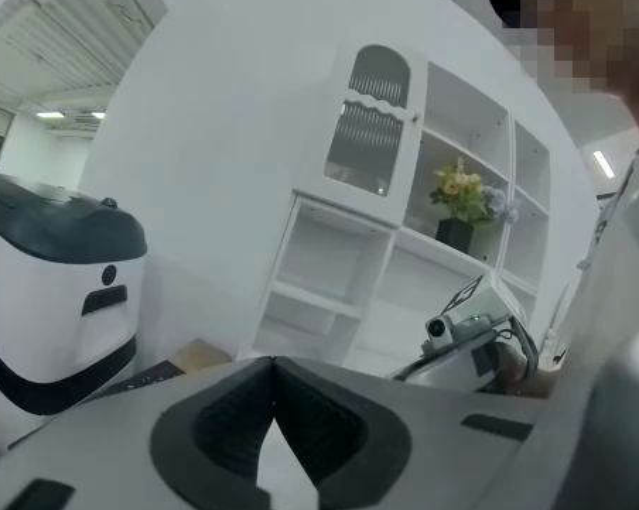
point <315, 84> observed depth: 78.2 cm.
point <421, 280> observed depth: 81.4 cm.
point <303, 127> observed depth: 77.9 cm.
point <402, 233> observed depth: 59.9 cm.
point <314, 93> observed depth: 78.1 cm.
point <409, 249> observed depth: 74.6 cm.
